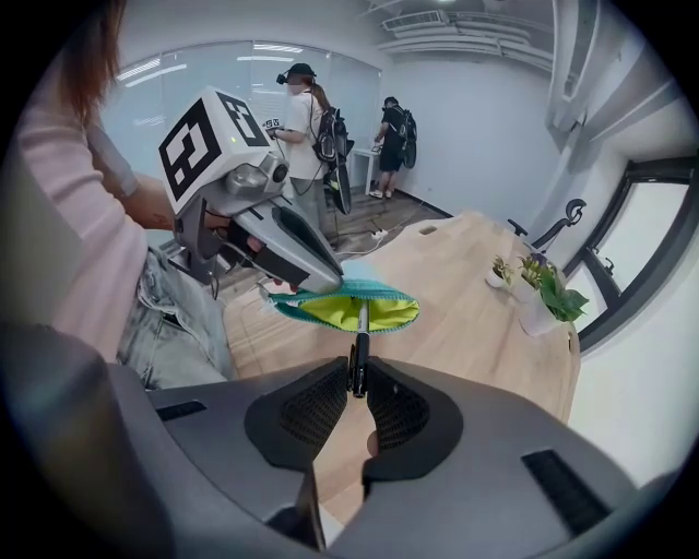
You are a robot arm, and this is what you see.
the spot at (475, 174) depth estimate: 1.926 metres
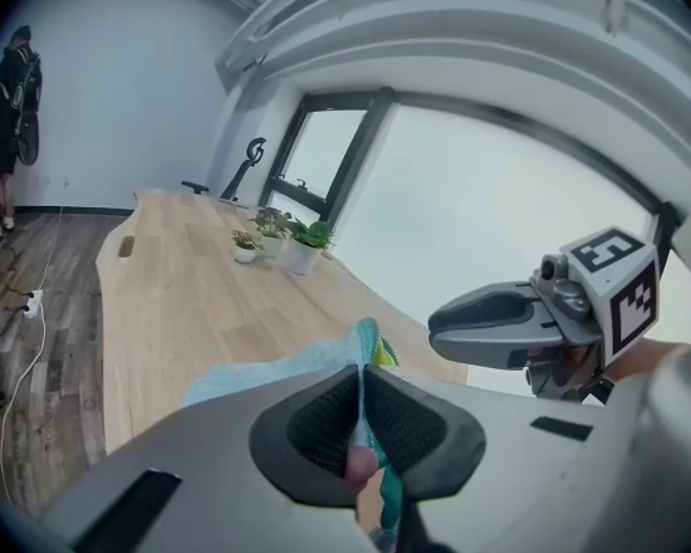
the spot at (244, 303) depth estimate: 0.352 metres
